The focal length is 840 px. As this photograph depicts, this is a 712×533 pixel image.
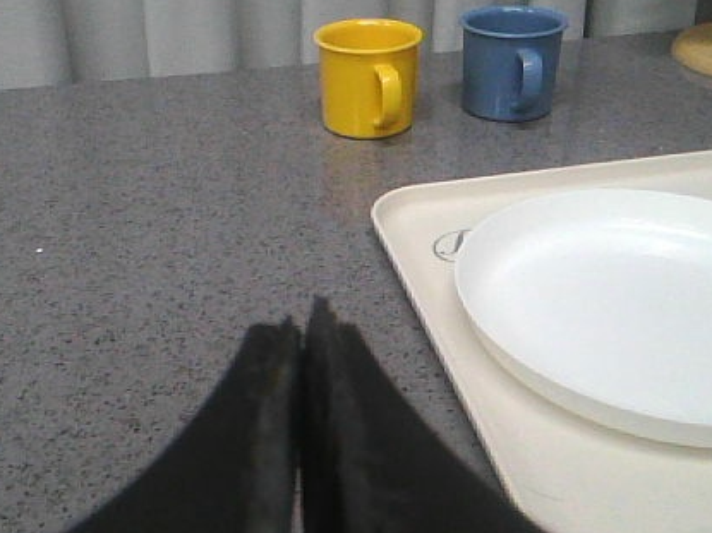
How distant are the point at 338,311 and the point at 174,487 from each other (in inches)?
13.42

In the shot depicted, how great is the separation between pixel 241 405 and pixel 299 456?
13 millimetres

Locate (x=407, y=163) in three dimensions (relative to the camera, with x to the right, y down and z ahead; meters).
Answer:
(0.035, -0.070, 0.567)

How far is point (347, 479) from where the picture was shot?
0.272 ft

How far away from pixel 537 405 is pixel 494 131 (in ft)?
0.983

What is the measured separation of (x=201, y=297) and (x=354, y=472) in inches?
14.01

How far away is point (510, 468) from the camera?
317mm

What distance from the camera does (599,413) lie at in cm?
34.0

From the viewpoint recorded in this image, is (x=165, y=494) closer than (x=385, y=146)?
Yes

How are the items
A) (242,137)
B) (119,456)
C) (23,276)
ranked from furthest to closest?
(242,137) → (23,276) → (119,456)

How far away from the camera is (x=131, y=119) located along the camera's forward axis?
642 millimetres

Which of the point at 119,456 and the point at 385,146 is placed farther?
the point at 385,146

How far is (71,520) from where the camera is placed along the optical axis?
1.017 ft

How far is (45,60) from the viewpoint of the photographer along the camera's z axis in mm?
693

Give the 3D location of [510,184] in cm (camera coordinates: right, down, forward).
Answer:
(9.4, -5.0, 51.7)

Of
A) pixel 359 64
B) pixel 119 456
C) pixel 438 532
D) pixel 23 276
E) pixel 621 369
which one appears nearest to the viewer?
pixel 438 532

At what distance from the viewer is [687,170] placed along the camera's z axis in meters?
0.540

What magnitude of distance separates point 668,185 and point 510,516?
49.1 cm

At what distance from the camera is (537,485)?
1.059ft

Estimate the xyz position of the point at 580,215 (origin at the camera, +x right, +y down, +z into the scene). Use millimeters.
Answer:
(124, -29, 475)

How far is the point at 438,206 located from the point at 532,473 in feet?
0.695

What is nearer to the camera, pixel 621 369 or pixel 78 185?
pixel 621 369

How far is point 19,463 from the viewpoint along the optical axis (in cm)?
33.2
